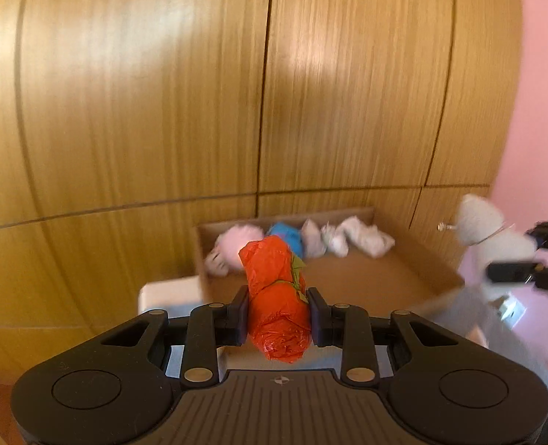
### What's the depth to point (x=65, y=146), in centimeters?
26.9 centimeters

### What's the depth to point (x=329, y=235), in centimeters?
40.4 centimeters

### What's the depth to point (x=513, y=275), in centimeters?
15.1 centimeters

### What's the depth to point (x=91, y=164), in centimeters?
29.5 centimeters

### What's the depth to point (x=396, y=146), in centimeters?
42.2 centimeters

